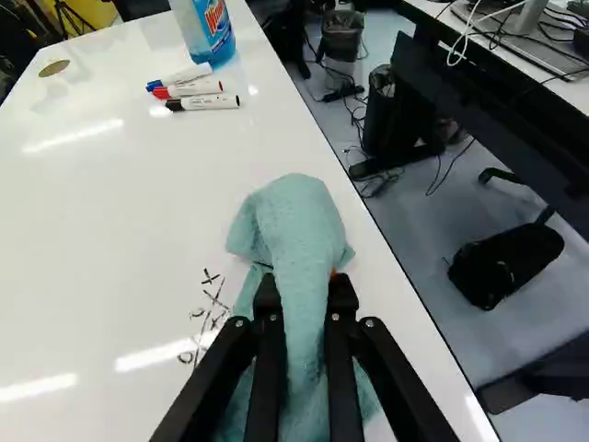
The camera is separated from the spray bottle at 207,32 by 38.0 centimeters.
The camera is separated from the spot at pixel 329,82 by 166.1 centimeters.
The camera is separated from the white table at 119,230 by 24.9 centimeters.
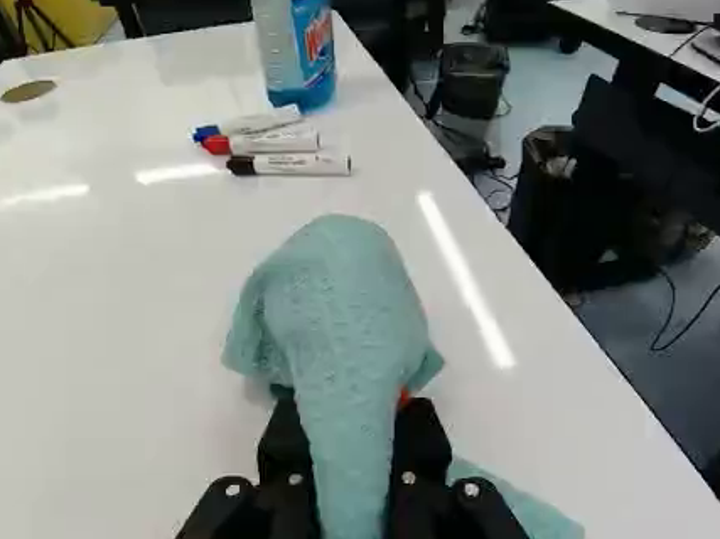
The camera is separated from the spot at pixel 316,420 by 13.4 centimeters.
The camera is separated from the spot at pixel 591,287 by 132.7 centimeters.
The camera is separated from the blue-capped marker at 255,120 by 46.5 centimeters.
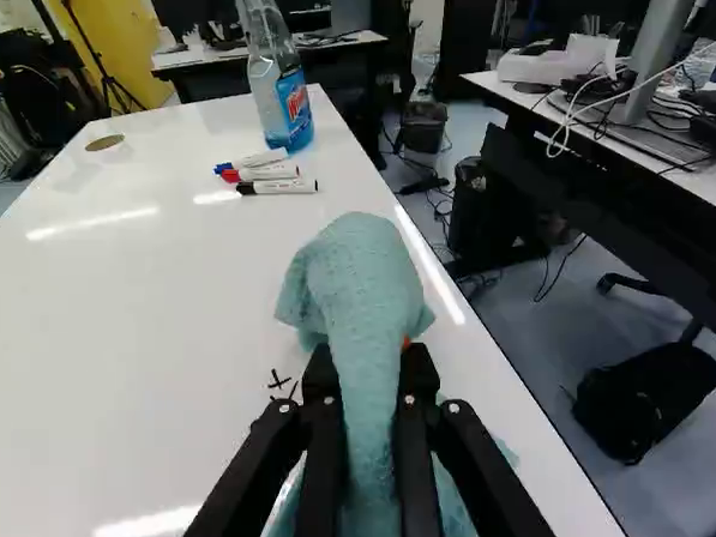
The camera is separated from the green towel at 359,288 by 14.4 centimeters.
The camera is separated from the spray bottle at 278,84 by 46.1 centimeters.
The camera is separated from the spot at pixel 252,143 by 57.3 centimeters.
